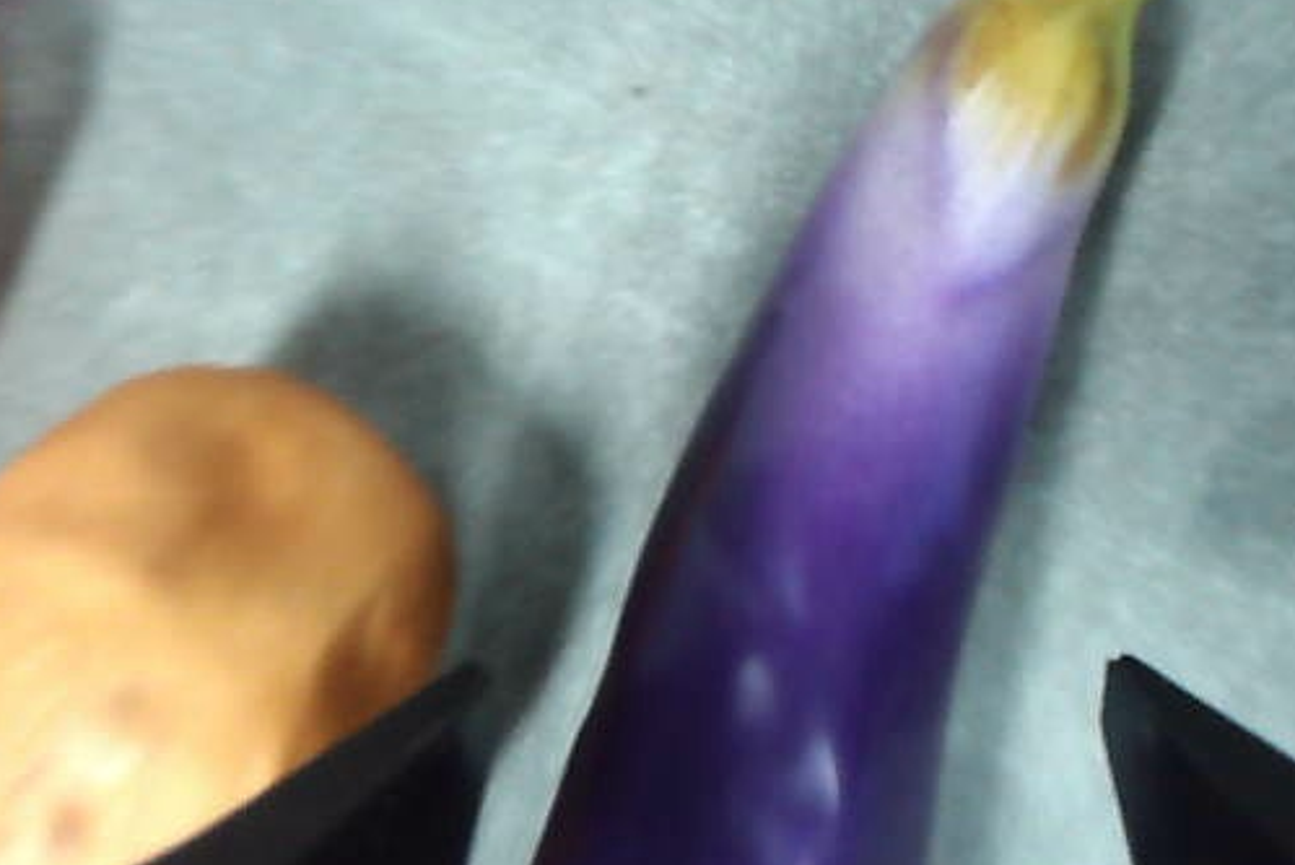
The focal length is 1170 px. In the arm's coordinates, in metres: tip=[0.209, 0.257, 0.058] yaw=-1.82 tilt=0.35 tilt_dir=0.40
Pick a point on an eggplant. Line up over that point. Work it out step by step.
Eggplant: pixel (826, 551)
Spot straight below the gripper: (803, 698)
Offset right in the picture ~ 0.005 m
Offset up in the picture ~ 0.019 m
Picture right, in the arm's axes = (cos(yaw), sin(yaw)) = (cos(-1.82), sin(-1.82)) = (-0.247, -0.969)
Picture up, in the arm's axes = (-sin(yaw), cos(yaw)) = (0.969, -0.247)
Move = offset right * picture right + offset up * picture up = 0.005 * (-0.247, -0.969) + 0.019 * (0.969, -0.247) = (0.017, -0.010) m
New position = tip + move = (0.209, 0.257) + (0.017, -0.010) = (0.226, 0.247) m
Length of the move = sqrt(0.017**2 + (-0.010)**2) = 0.01972 m
Lined up already (within 0.02 m)? 0.01972 < 0.02, so yes
